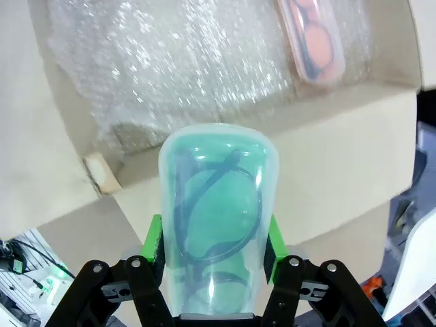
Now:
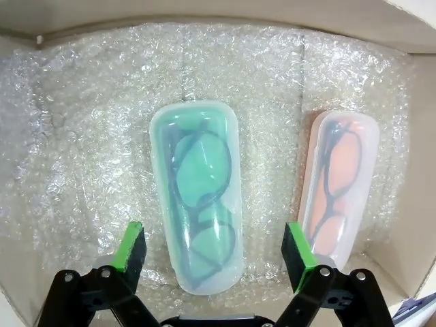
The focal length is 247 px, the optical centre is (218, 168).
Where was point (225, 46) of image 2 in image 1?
out of view
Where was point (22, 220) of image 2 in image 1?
[74, 70]
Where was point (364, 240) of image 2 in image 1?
[358, 60]
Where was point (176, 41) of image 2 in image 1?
out of view
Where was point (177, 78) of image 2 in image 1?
out of view
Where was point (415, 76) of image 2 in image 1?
out of view
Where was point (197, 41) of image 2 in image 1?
out of view
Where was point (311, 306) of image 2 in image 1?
on the gripper
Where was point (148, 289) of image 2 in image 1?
hidden
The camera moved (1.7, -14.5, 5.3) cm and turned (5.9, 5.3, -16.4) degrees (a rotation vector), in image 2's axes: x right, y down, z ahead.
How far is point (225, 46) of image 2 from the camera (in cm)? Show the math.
Same point in image 1: out of view, so can't triangulate
Depth ~ 16.0 cm
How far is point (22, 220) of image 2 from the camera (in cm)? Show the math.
Same point in image 1: (74, 70)
Lens distortion: too large to triangulate
Depth ~ 13.4 cm
